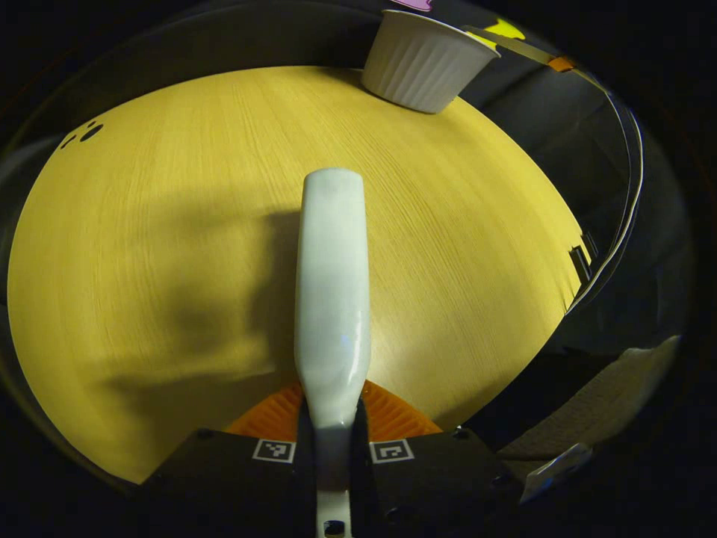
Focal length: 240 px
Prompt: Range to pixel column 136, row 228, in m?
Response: Around 0.120 metres.

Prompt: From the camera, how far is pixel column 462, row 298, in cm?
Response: Around 20.3 centimetres.

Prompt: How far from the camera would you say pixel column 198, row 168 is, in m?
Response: Around 0.150 metres.

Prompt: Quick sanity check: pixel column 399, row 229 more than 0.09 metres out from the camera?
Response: Yes.

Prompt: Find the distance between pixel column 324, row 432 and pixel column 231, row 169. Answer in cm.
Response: Around 21.3 centimetres.

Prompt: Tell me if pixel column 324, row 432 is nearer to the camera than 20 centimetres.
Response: Yes.

